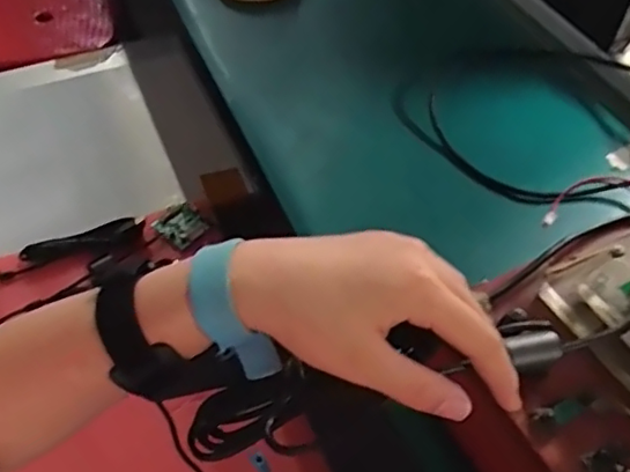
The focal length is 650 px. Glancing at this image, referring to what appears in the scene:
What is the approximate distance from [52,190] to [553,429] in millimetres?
698

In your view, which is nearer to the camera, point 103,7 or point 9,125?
point 9,125

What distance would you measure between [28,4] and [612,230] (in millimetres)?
1033

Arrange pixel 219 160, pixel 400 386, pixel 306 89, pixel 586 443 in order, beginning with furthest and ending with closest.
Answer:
pixel 219 160 > pixel 306 89 > pixel 586 443 > pixel 400 386

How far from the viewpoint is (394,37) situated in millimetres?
630

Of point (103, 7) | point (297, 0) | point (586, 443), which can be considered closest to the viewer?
point (586, 443)

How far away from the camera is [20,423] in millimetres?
320

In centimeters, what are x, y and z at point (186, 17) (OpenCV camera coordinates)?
(-13.0, -21.9, 65.4)

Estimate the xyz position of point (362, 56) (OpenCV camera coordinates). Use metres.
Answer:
(0.043, -0.168, 0.618)

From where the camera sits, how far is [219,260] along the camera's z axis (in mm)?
299

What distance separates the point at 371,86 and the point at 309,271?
340 millimetres

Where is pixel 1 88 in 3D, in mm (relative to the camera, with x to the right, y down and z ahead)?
(-473, -222, 955)

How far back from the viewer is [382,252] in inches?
11.87

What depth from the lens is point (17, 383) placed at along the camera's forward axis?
307 mm

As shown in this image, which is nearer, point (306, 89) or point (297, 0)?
point (306, 89)

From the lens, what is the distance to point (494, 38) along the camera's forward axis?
631 millimetres

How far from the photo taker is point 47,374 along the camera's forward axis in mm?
307

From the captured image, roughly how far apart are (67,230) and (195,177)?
7.65 inches

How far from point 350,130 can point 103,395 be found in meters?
0.333

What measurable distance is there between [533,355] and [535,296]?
0.232ft

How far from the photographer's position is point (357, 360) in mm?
286

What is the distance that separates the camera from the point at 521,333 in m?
0.325

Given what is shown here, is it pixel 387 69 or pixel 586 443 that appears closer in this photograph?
pixel 586 443
